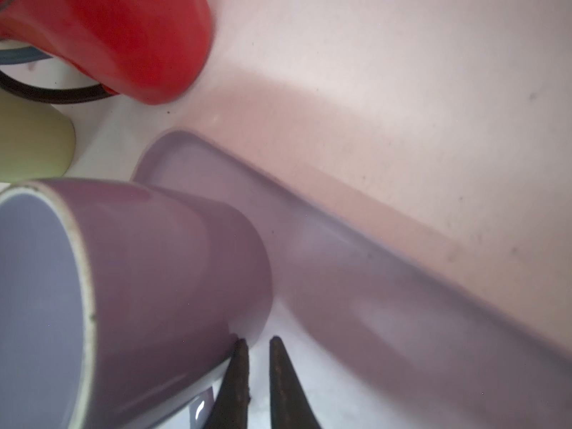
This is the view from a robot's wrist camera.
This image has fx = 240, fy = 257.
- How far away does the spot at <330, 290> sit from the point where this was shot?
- About 0.114 meters from the camera.
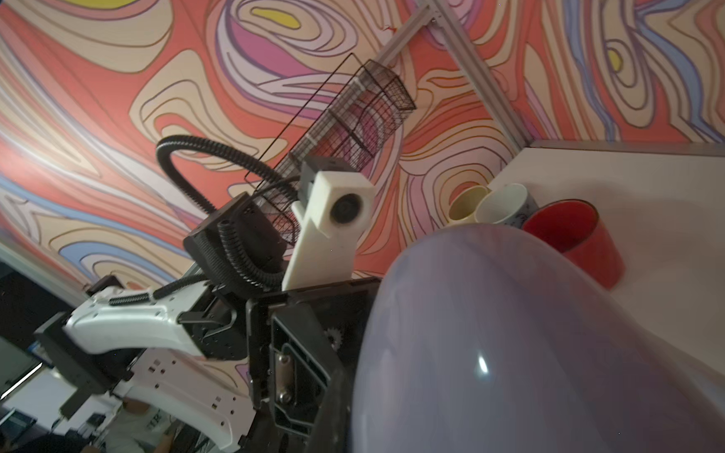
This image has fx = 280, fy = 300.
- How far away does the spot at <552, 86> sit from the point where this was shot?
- About 0.548 meters from the camera.
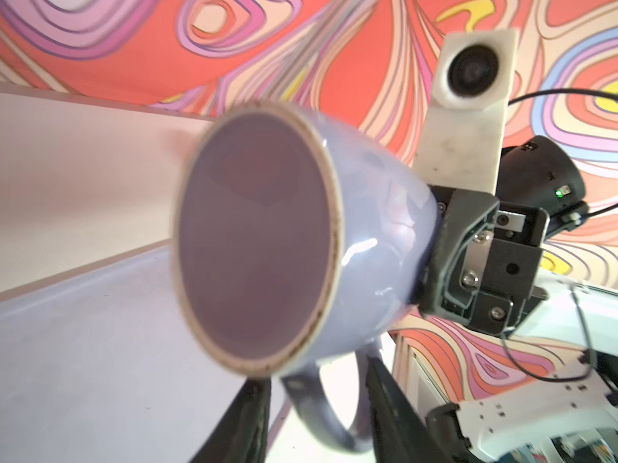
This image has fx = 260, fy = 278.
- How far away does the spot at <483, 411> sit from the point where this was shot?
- About 0.380 meters from the camera.
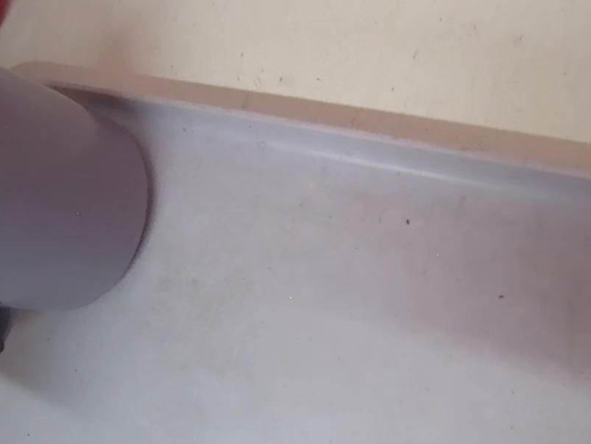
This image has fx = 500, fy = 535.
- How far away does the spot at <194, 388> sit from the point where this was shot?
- About 0.207 meters from the camera.
